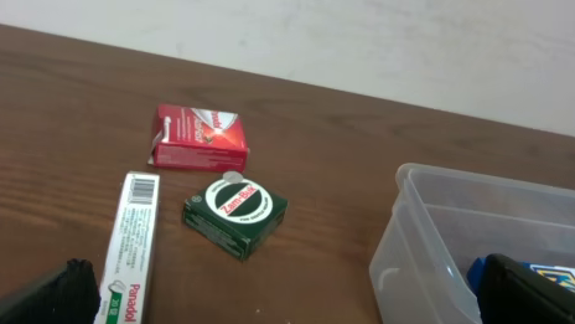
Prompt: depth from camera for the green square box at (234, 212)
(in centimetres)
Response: Its depth is about 31.9 cm.

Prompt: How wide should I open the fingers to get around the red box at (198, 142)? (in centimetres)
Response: Approximately 8.8 cm.

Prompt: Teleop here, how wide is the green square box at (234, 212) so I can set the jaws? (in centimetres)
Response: Just about 6.5 cm.

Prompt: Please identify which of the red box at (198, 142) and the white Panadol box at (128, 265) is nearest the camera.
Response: The closer one is the white Panadol box.

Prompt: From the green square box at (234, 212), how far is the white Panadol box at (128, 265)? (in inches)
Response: Around 4.2 in, point to point.

